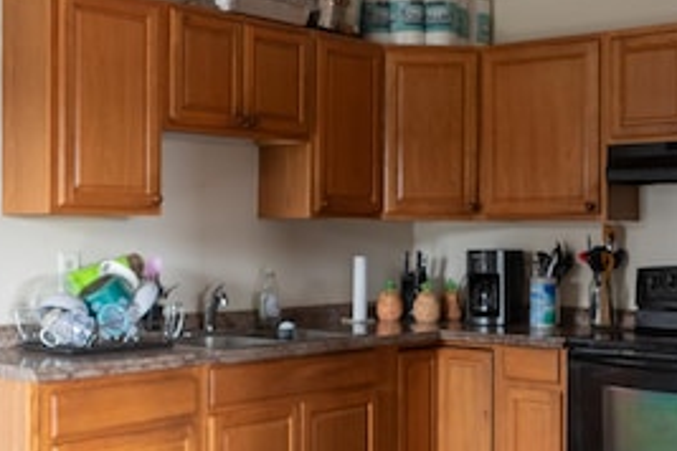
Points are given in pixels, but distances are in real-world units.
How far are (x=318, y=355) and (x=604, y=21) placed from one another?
1.94 meters

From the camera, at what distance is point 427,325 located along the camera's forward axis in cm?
475

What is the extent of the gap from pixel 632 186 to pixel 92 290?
7.17 feet

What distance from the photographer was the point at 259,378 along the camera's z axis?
3751 mm

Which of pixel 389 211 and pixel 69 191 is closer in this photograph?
pixel 69 191

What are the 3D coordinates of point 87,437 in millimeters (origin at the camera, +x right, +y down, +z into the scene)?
(-720, 609, 3206)

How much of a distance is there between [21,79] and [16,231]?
0.49 metres

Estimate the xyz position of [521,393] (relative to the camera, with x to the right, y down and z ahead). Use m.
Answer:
(0.70, 0.65, 4.27)

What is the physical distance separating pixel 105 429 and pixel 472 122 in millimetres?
2224

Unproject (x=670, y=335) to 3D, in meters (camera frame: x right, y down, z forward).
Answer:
(1.28, 0.42, 4.26)

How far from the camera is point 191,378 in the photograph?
3.51m

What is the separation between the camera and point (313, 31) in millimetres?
4414

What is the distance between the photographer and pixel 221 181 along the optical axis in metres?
4.44

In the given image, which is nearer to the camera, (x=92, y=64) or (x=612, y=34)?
(x=92, y=64)

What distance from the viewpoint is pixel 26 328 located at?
147 inches

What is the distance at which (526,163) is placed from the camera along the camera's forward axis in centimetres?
465

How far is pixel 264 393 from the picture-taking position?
3.77m

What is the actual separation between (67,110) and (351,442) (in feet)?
5.15

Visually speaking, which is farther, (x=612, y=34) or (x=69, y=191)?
(x=612, y=34)

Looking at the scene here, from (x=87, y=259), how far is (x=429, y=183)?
1522mm

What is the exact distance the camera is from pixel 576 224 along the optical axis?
4802 millimetres
